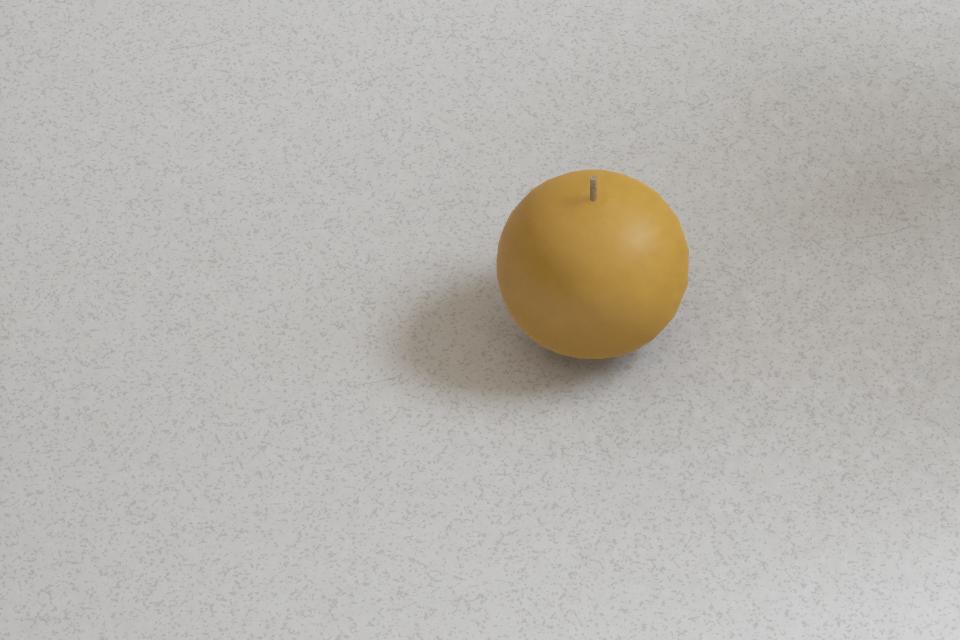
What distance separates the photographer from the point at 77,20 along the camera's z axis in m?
1.43

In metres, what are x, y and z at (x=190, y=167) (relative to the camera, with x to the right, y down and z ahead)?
(-0.112, -0.059, 1.367)

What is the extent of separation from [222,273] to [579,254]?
154mm

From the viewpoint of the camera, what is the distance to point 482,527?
1.23m

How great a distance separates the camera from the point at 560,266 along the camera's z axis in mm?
1247

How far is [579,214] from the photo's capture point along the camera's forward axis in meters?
1.25

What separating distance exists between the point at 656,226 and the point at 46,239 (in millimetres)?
242

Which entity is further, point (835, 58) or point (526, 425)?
point (835, 58)

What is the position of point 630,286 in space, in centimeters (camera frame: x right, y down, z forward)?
(5.3, -1.2, 124.8)

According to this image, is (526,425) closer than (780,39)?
Yes

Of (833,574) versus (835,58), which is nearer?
(833,574)

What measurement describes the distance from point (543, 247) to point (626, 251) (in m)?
0.03

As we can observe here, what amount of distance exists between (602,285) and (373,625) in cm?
14.7

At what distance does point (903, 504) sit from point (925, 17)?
10.51 inches

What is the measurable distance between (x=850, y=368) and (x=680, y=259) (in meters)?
0.08

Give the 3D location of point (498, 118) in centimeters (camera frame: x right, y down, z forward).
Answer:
(0.7, -7.9, 138.5)

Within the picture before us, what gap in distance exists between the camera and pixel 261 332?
4.272 feet

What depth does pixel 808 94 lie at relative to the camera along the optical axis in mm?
1392

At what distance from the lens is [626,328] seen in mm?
1255

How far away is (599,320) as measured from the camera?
125.0 cm

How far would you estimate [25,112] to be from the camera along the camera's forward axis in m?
1.39
